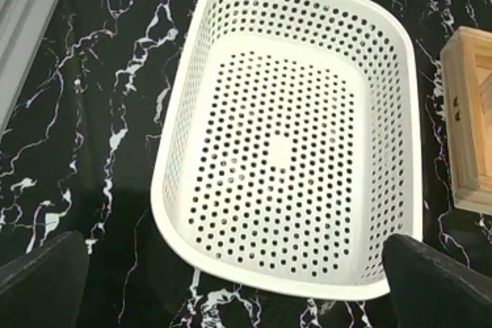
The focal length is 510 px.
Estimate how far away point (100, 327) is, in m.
0.45
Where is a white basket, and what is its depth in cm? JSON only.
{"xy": [289, 169], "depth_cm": 55.4}
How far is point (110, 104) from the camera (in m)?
0.56
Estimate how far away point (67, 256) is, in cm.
12.7
